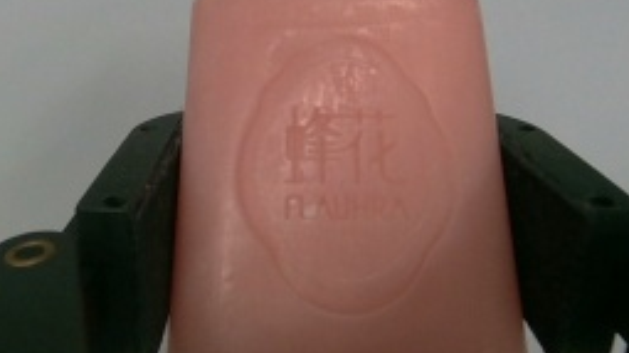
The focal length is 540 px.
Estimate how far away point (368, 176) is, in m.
0.08
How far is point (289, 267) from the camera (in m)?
0.08
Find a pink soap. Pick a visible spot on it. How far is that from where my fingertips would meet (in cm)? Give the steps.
Where the fingertips would meet: pixel (319, 156), depth ≈ 11.4 cm
Pink soap: pixel (349, 307), depth ≈ 7.4 cm
Ahead = object depth - fingertip depth = 7.4 - 11.4 = -4.0 cm
Right of the fingertips ≈ 0.1 cm
Down from the fingertips ≈ 1.8 cm
Total distance = sqrt(ahead^2 + right^2 + down^2) = sqrt((-4.0)^2 + 0.1^2 + 1.8^2) = 4.4 cm
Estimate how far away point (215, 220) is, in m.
0.08
